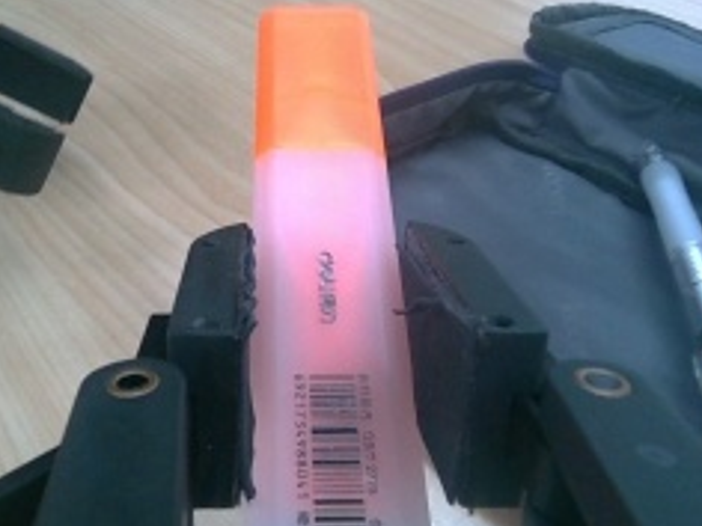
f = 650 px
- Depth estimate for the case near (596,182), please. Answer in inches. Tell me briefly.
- 9.9 inches.
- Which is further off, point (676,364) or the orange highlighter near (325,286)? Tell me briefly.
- Probably point (676,364).
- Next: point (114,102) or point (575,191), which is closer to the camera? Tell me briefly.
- Point (575,191), I think.
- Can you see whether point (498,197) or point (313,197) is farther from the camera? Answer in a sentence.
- Point (498,197) is the more distant one.
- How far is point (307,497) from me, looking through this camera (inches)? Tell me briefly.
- Maybe 3.1 inches.
